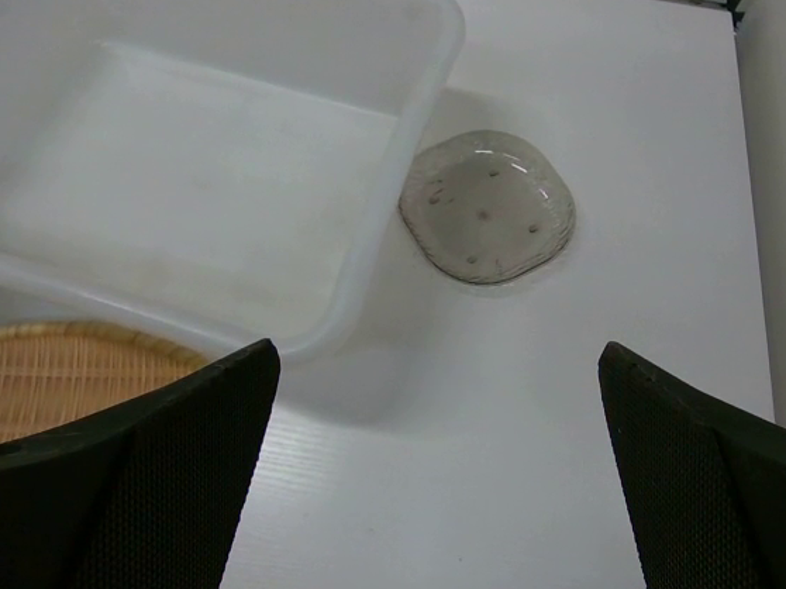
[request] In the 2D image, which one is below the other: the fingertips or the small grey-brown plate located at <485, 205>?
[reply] In the 2D image, the fingertips are below the small grey-brown plate located at <485, 205>.
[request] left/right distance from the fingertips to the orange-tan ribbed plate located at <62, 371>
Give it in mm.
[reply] My estimate is 287 millimeters to the left.
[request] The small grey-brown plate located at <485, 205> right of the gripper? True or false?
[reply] true
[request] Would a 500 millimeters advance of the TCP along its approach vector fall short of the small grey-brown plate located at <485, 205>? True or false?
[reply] false
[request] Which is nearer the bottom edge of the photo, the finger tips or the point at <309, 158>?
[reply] The finger tips are nearer the bottom of the photo than the point at <309, 158>.
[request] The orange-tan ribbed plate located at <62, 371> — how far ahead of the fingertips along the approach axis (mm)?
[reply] 125 millimeters more.
